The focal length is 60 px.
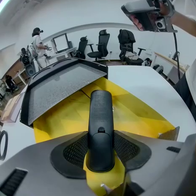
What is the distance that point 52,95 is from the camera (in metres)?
0.121

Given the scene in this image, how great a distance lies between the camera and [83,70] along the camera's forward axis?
6.95 inches

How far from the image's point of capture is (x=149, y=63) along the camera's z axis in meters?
1.565

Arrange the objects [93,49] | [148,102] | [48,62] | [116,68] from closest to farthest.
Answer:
[148,102]
[116,68]
[48,62]
[93,49]

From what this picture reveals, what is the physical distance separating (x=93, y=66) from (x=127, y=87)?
4.99 inches

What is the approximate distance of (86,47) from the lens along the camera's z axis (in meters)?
2.025

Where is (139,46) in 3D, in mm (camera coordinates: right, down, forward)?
(1566, -2010, 1794)

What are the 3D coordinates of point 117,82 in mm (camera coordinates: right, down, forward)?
(69, -54, 218)

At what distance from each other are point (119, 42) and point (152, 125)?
192.6 cm

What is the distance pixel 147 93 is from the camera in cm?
17.3

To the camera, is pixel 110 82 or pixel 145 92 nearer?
pixel 110 82

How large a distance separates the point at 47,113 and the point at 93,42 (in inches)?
106.06

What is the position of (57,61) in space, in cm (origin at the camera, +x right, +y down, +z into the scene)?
(-18.7, -16.6, 24.5)

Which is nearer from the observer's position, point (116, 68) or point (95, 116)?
point (95, 116)

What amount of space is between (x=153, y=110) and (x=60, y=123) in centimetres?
19.2

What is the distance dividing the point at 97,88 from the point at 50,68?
196 mm

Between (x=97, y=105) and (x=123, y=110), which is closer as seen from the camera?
(x=97, y=105)

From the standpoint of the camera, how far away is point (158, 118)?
0.273 feet

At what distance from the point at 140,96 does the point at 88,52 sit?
2729 millimetres

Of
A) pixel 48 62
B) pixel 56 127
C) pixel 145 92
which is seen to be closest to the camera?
pixel 56 127

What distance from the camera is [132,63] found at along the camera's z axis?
1299 millimetres

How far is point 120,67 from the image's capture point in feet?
0.983

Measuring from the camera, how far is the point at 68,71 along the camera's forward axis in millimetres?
187
